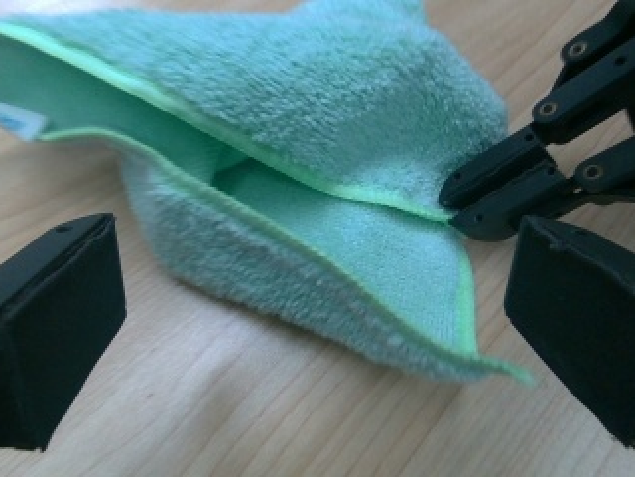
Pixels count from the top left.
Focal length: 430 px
<question>How far does the camera sit from the cloth at (314, 179) (cm)?</question>
<answer>16.9 cm</answer>
<question>quick q: point (477, 257) under 30 cm from the cam? True or false?</question>
<answer>true</answer>
<question>In terms of depth, which comes first from the camera: point (564, 26) or point (431, 134)?</question>
<answer>point (431, 134)</answer>
<question>How far is point (564, 26) away from the cloth at (314, 179) (cm)?</question>
<answer>19.2 cm</answer>
<question>What distance separates point (80, 195) from the camera (cm)?</question>
<answer>18.3 cm</answer>
<question>How far is point (489, 229) from me, looking through this camera (cm)?</question>
<answer>16.8 cm</answer>
